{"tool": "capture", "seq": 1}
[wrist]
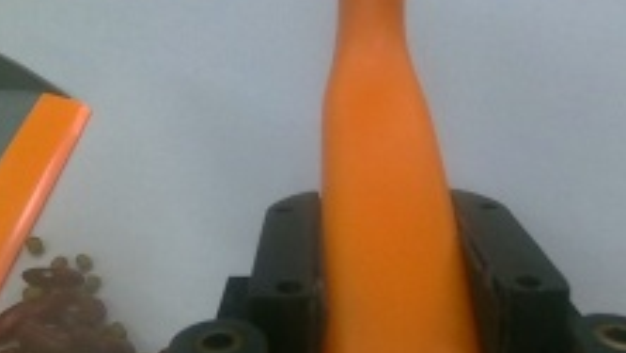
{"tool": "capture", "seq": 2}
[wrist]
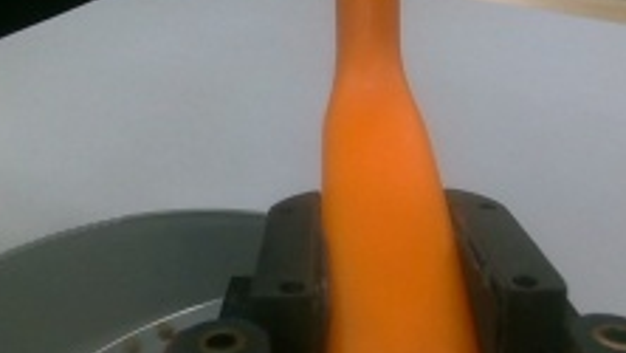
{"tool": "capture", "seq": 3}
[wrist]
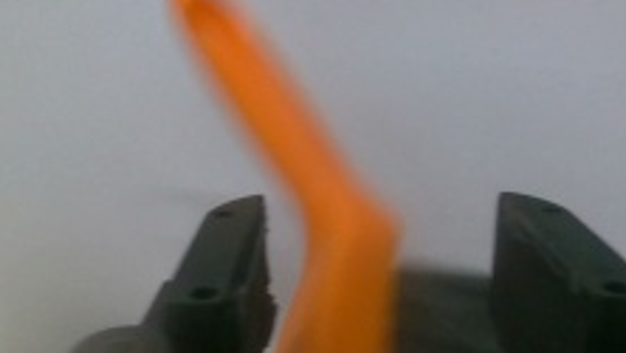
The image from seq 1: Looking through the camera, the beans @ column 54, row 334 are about 6.2 inches away.
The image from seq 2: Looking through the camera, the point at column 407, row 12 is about 16.4 inches away.
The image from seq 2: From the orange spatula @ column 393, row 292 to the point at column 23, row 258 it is 5.4 inches.
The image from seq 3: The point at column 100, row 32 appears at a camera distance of 14.8 inches.
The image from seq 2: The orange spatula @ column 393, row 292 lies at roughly 3.4 inches from the camera.
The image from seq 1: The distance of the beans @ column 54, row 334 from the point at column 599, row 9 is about 10.0 inches.
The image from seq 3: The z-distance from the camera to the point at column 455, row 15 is 13.4 inches.
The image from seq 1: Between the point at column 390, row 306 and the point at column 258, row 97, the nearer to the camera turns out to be the point at column 390, row 306.
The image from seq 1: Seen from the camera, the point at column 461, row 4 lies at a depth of 10.8 inches.
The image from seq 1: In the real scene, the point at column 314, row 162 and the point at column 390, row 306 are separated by 4.9 inches, point to point.
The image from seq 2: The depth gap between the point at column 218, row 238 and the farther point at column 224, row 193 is 3.0 inches.
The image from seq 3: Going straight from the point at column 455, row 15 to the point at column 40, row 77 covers 9.0 inches.
